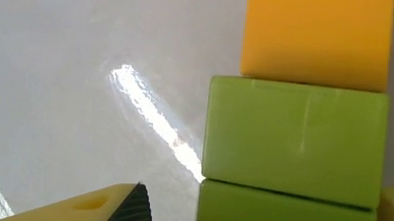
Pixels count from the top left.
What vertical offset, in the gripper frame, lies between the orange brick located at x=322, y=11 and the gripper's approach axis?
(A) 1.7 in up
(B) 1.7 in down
A
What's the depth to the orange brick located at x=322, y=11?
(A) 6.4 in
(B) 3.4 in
B
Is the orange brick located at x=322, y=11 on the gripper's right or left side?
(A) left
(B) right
B
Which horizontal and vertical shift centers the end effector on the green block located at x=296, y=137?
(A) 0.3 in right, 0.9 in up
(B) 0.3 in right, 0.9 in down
A
